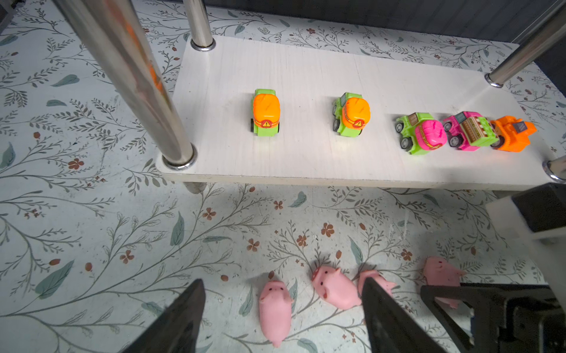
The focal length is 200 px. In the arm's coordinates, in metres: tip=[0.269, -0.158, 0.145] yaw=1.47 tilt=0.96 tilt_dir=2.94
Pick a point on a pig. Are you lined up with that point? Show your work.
Pig: pixel (335, 288)
Going straight down, the gripper lands at: (264, 291)
Error right in the image ≈ 0.070 m
Error up in the image ≈ 0.002 m
Image right, in the arm's axes = (cos(yaw), sin(yaw)) = (cos(1.47), sin(1.47)) = (0.101, 0.995)
Image up, in the arm's axes = (-sin(yaw), cos(yaw)) = (-0.995, 0.101)
Move = error right × image right + error up × image up = 0.070 × (0.101, 0.995) + 0.002 × (-0.995, 0.101) = (0.005, 0.070) m
Goal = tip + move = (0.269, -0.158) + (0.005, 0.070) = (0.274, -0.088) m
Length of the move = √(0.005² + 0.070²) = 0.070 m
Lined up (within 0.02 m)? 0.070 ≥ 0.02, so no
